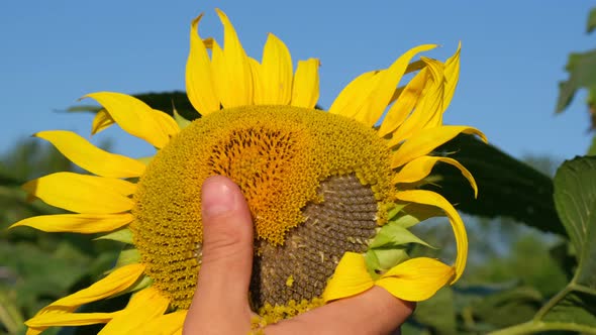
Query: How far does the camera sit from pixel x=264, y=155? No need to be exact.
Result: approximately 44 cm
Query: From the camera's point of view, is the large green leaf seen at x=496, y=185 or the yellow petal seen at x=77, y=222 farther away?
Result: the large green leaf
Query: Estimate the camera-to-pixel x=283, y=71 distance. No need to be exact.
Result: approximately 49 cm
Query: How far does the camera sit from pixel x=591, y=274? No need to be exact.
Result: approximately 54 cm
